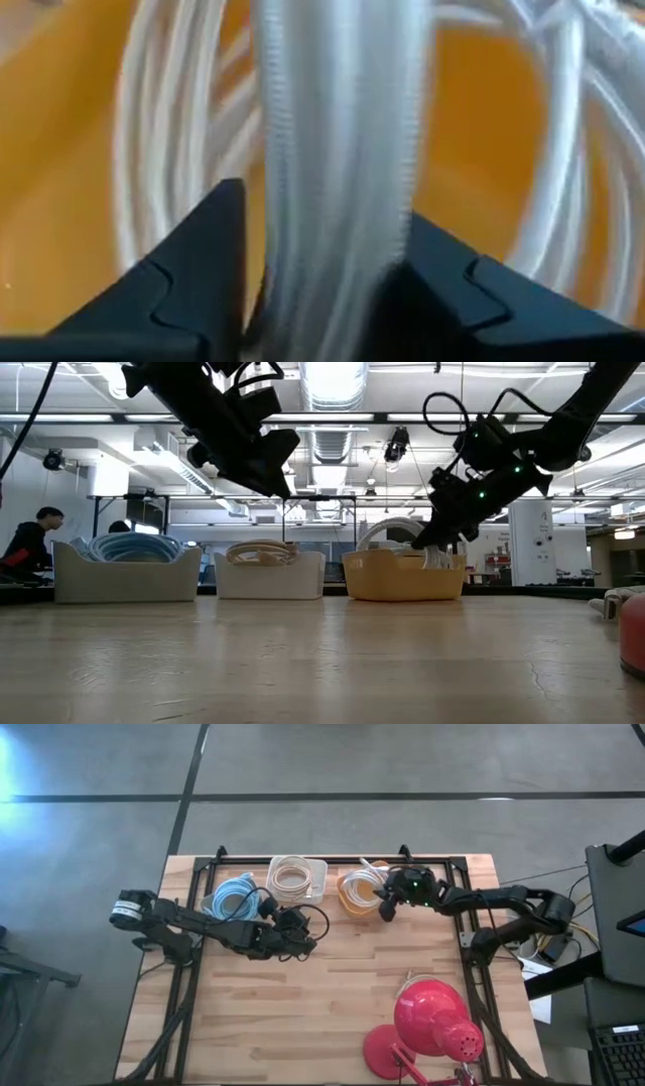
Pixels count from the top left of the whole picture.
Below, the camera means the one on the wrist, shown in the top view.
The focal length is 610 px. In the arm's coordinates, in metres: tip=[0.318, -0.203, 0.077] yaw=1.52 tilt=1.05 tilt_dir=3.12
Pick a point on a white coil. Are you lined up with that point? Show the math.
White coil: at (336, 196)
Going straight down, the gripper lands at: (306, 214)
Gap right in the picture ≈ 0.002 m
Gap up in the picture ≈ -0.017 m (as if seen from straight overhead; perspective puts the point's pixel above the landing spot)
Picture right, in the arm's axes = (cos(yaw), sin(yaw)) = (cos(1.52), sin(1.52)) = (0.051, 0.999)
Picture up, in the arm's axes = (-sin(yaw), cos(yaw)) = (-0.999, 0.051)
Move = gap right × picture right + gap up × picture up = 0.002 × (0.051, 0.999) + (-0.017) × (-0.999, 0.051) = (0.017, 0.001) m
Target = tip + move = (0.318, -0.203) + (0.017, 0.001) = (0.335, -0.202) m
Distance to move = √(0.017² + 0.001²) = 0.017 m
Lined up (within 0.02 m)? 0.017 < 0.02, so yes
